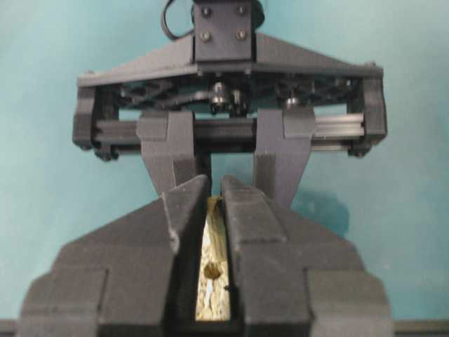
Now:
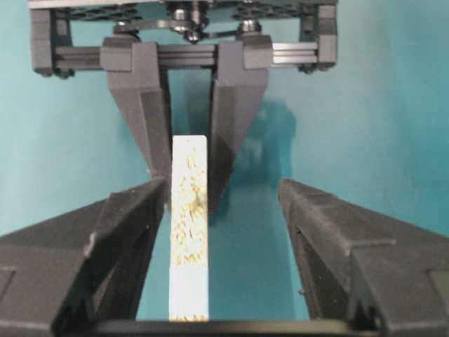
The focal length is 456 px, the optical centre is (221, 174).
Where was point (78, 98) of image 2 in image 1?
[121, 192]
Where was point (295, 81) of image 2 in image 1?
[347, 178]
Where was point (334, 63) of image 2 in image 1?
[384, 135]
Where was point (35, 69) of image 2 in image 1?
[74, 141]
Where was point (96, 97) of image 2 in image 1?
[139, 191]
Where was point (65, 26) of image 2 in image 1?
[112, 111]
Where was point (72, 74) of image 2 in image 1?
[115, 158]
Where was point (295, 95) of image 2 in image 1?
[347, 190]
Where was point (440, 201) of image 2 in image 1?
out of view
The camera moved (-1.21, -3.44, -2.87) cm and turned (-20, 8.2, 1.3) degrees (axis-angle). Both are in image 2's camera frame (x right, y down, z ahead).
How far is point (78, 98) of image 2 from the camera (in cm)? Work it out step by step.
In image 1: (121, 192)
Lens distortion: small
Corrected for the turn = (121, 192) rotated by (20, -8.2, -1.3) degrees = (41, 28)
Shift in y = 28 − 98 = -70 px
Pixels from centre = 28 − 174 = -146 px
Depth = (focal length × move down − pixels from centre × move ahead) / shift = (456 × (-3.44) − (-146) × (-2.87)) / (-70) = (-1568.64 − 419.02) / (-70) = -1987.66 / (-70) = 28.4 cm
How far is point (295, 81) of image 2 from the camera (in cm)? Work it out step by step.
In image 1: (347, 178)
Lens distortion: small
Corrected for the turn = (347, 178) rotated by (20, -8.2, -1.3) degrees = (282, 12)
Shift in y = 12 − 81 = -69 px
Pixels from centre = 12 − 174 = -162 px
Depth = (focal length × move down − pixels from centre × move ahead) / shift = (456 × (-3.44) − (-162) × (-2.87)) / (-69) = (-1568.64 − 464.94) / (-69) = -2033.58 / (-69) = 29.5 cm
